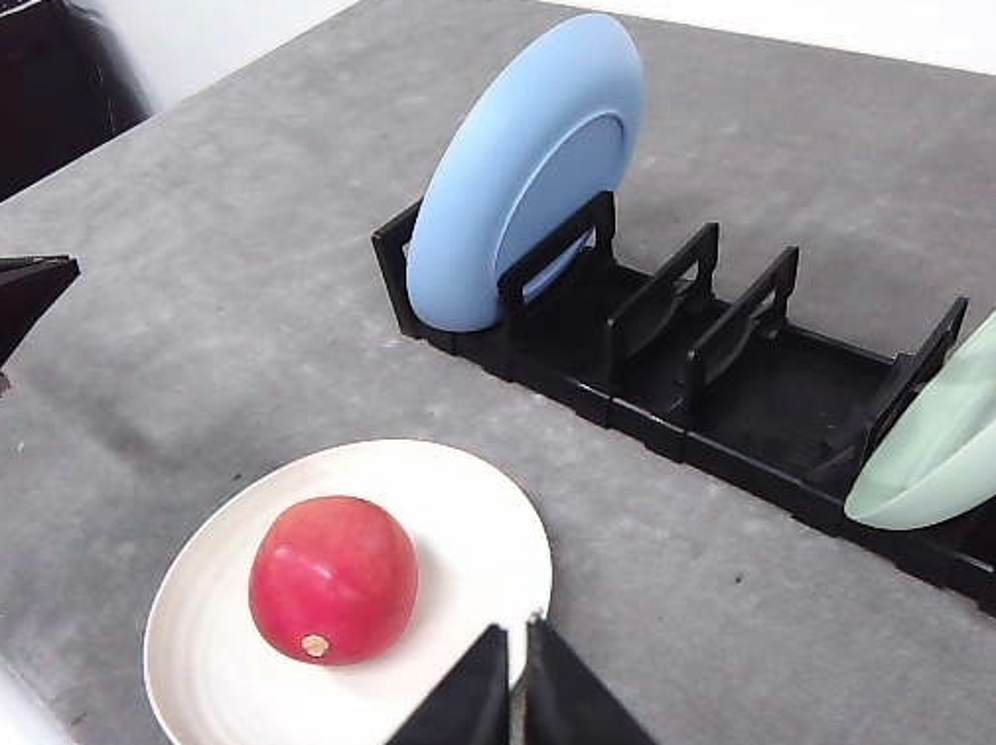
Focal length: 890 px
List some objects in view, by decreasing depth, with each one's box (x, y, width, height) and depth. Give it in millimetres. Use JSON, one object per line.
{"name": "blue plate", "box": [406, 14, 239, 317], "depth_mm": 456}
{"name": "red apple", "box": [249, 497, 169, 167], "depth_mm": 388}

